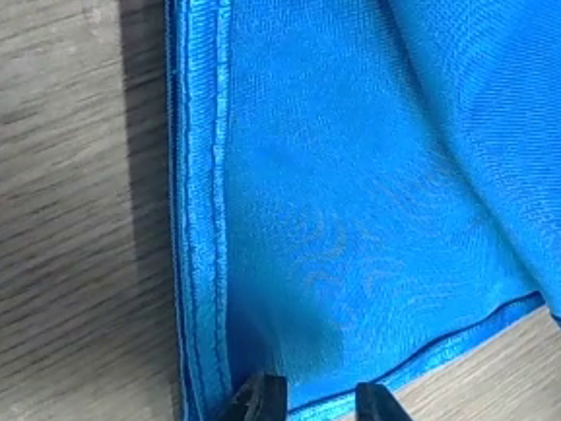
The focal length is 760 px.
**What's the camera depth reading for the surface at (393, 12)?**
4.9 inches

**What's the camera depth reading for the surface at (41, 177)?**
4.1 inches

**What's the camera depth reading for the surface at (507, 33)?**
5.4 inches

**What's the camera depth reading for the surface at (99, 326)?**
4.8 inches

